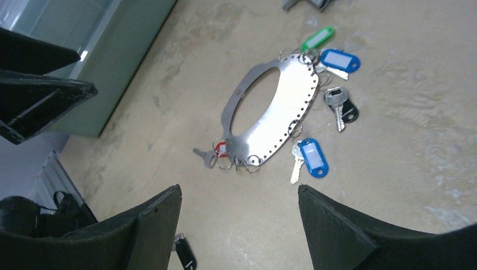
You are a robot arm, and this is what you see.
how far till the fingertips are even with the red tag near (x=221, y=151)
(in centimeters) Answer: 14.9 cm
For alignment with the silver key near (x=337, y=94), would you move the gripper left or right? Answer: Right
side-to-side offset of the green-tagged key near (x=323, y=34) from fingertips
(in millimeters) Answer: Right 110 mm
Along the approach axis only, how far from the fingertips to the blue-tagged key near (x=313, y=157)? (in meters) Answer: 0.094 m
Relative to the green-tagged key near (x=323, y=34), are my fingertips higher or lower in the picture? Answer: Lower
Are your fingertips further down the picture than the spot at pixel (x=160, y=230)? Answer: No
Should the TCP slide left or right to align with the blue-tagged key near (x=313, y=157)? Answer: Right
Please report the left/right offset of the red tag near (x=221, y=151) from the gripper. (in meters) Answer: Left 0.030 m
